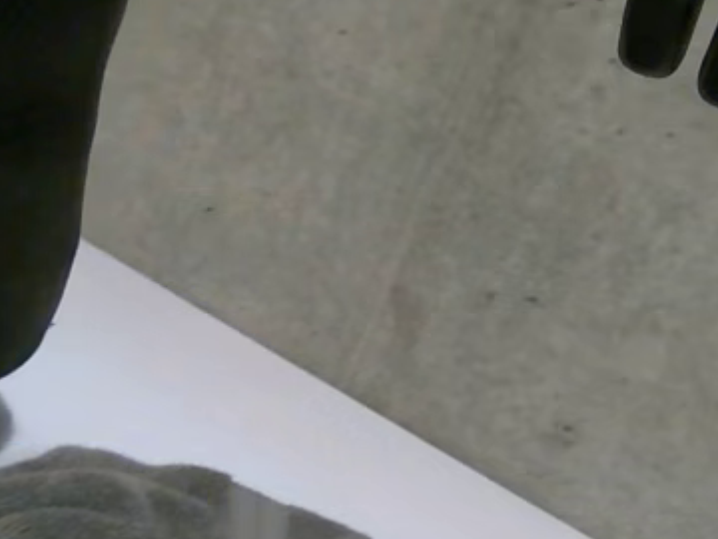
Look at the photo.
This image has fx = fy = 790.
Relative to the camera, is the point at (112, 244) nearer than the point at (447, 86)? True or false? -> False.
Tell me the distance between the camera and the point at (316, 60). -> ~30.2 inches.
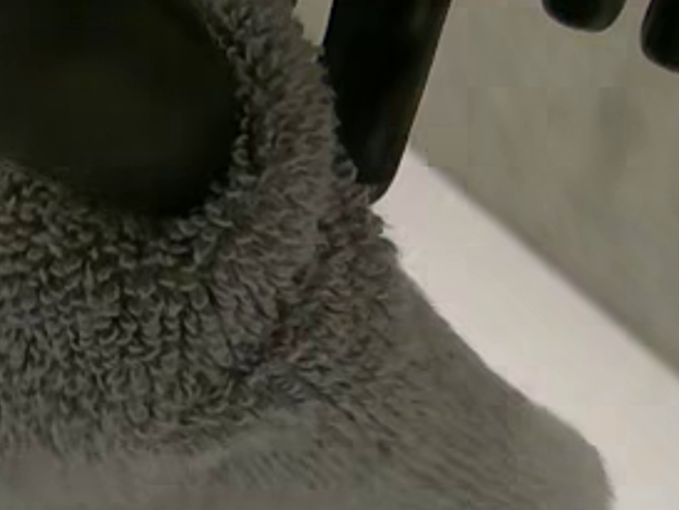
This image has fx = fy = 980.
Relative to the camera, is the point at (438, 287) nearer than the point at (615, 115)? True or false? -> True.
Tell me the distance between the camera and the point at (580, 289). -> ~27.1 inches.
